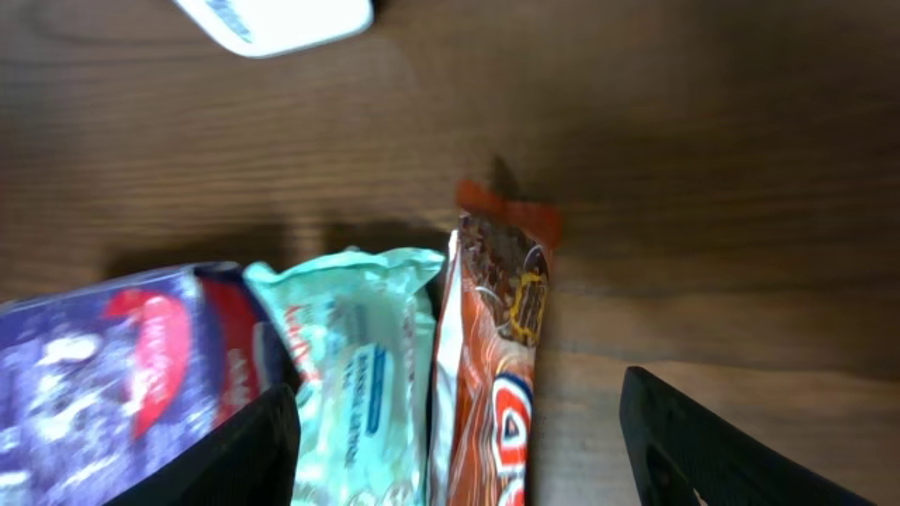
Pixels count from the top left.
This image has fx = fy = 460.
Operator: Does a tool sliding straight from the purple foil packet located at column 142, row 353 to the pale green packet located at column 348, row 307 move toward the image's left edge?
Robot: No.
Operator: If you cropped inward from the right edge of this photo, which would be cut off first, the purple foil packet located at column 142, row 353 or the pale green packet located at column 348, row 307?
Robot: The pale green packet.
